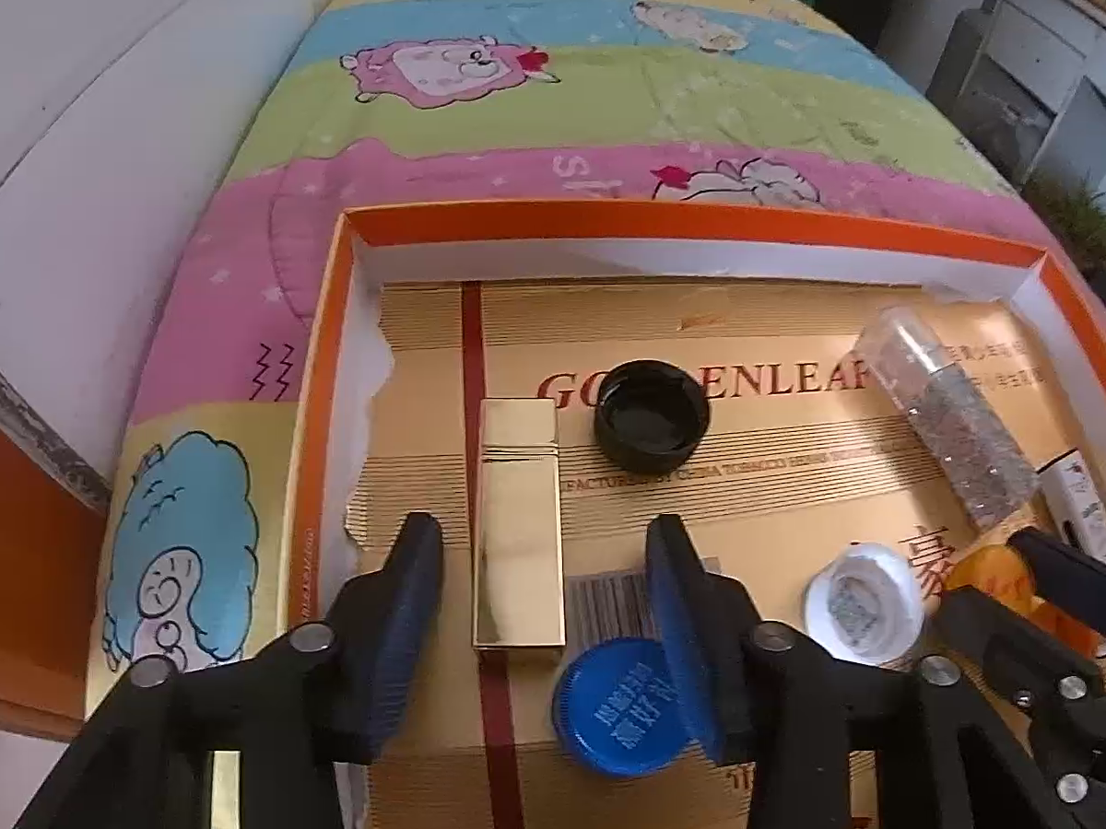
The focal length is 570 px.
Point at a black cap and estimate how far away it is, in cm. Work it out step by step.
Position in the image: (653, 416)
Edge pixels: (596, 412), (709, 422)
Span in pixels = √((709 − 596)² + (422 − 412)²) = 113 px
Physical span ≈ 2.9 cm
Distance from the camera = focal length × physical span ÷ span in pixels = 570 × 2.9 ÷ 113 = 14.6 cm
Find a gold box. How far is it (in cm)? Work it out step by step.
Position in the image: (520, 549)
Edge pixels: (476, 524), (559, 524)
Span in pixels = 559 − 476 = 83 px
Physical span ≈ 1.8 cm
Distance from the camera = focal length × physical span ÷ span in pixels = 570 × 1.8 ÷ 83 = 12.4 cm
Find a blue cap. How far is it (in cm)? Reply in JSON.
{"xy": [617, 716], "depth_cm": 9.4}
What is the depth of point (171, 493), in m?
0.131
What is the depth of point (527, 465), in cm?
12.5
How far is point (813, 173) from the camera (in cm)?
24.8
